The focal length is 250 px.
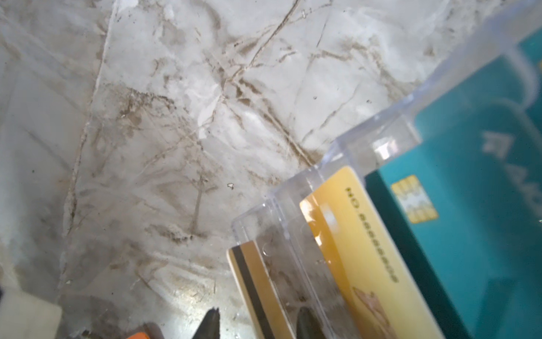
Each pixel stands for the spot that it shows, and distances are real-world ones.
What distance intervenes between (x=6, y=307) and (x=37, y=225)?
0.138m

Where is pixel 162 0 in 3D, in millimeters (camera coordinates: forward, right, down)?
(178, -77, -112)

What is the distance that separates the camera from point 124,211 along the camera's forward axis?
0.516 feet

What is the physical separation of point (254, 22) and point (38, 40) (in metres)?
0.179

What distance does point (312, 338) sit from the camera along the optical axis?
76mm

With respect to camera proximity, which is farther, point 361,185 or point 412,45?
point 412,45

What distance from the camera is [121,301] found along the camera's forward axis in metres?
0.148

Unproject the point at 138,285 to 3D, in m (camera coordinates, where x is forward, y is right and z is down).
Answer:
(0.148, -0.082, 0.067)

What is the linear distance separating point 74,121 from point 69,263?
94 millimetres

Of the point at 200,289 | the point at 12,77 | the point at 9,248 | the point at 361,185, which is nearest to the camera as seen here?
the point at 361,185

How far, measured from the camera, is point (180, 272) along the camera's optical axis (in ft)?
0.474

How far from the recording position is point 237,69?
15.9 centimetres

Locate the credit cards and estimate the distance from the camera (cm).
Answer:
(380, 268), 6.8 cm

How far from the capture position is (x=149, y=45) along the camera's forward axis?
17.4 cm

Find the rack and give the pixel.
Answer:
(361, 144)

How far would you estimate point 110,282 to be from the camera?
0.496ft

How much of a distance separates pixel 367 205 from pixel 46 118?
0.232 meters

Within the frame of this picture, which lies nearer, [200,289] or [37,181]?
[200,289]

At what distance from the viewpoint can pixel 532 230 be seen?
0.046m
